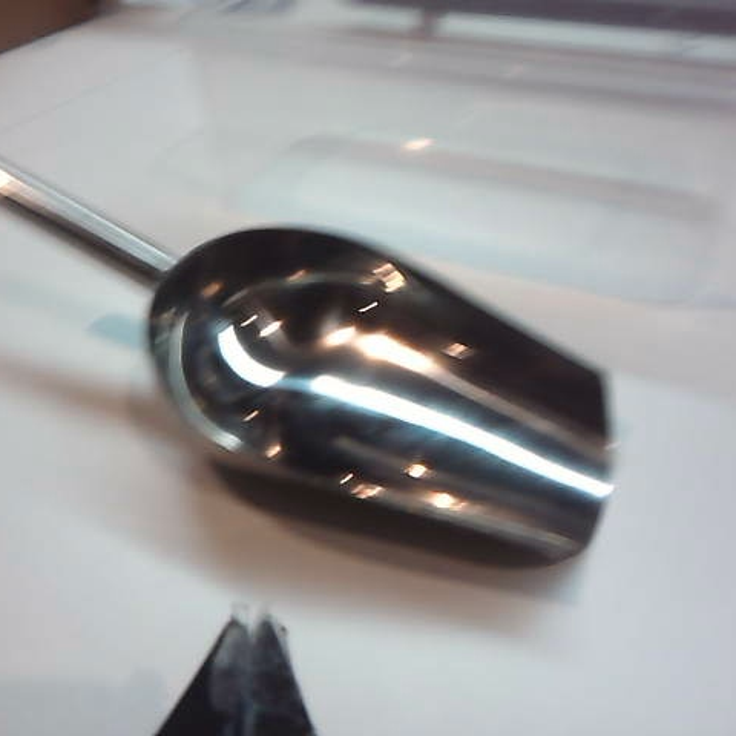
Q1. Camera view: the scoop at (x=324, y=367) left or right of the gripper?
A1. right

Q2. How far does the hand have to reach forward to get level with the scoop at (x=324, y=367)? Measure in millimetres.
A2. about 145 millimetres

